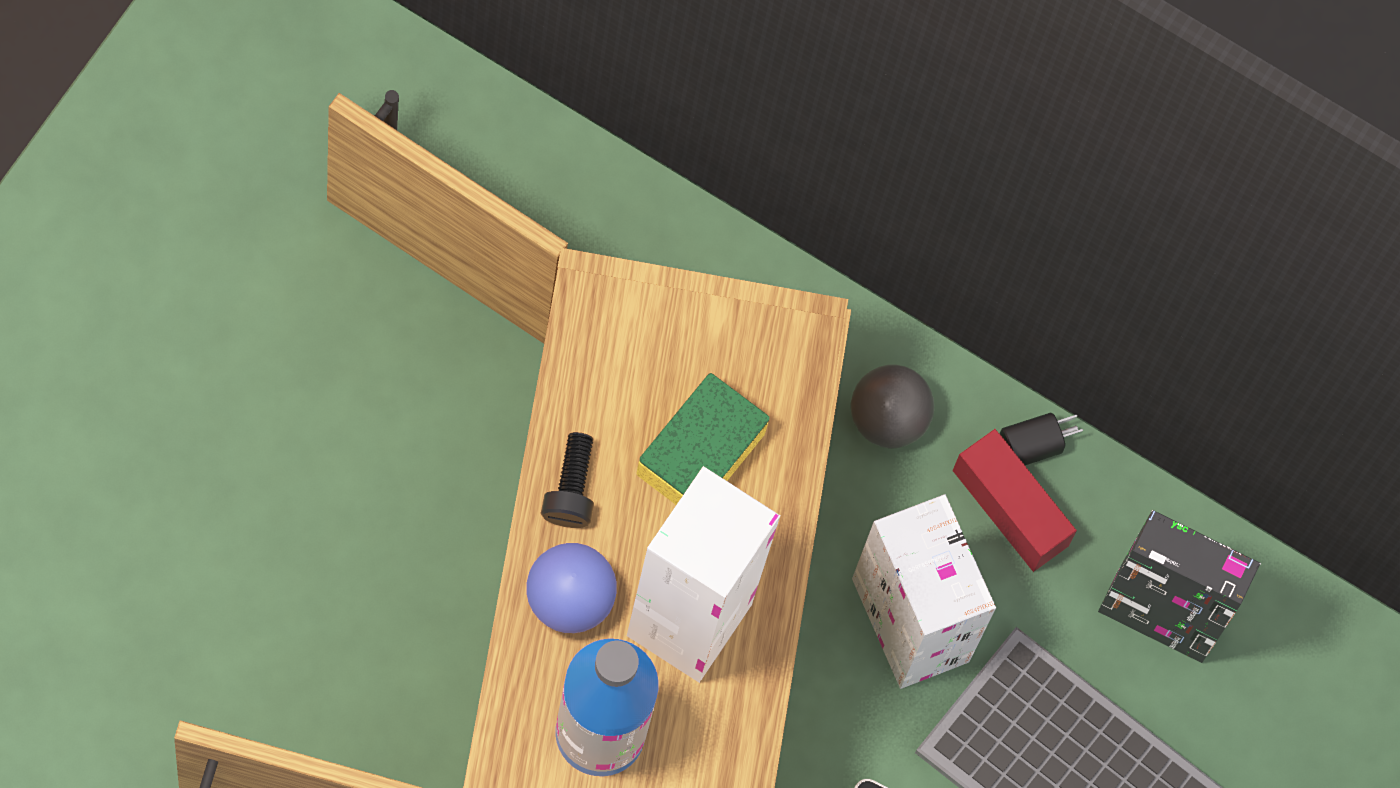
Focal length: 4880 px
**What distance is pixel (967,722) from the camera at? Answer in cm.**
Close to 382cm.

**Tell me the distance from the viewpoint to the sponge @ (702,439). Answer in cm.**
The camera is 364cm from the sponge @ (702,439).

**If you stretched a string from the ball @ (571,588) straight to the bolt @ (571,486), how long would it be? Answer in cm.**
~10cm

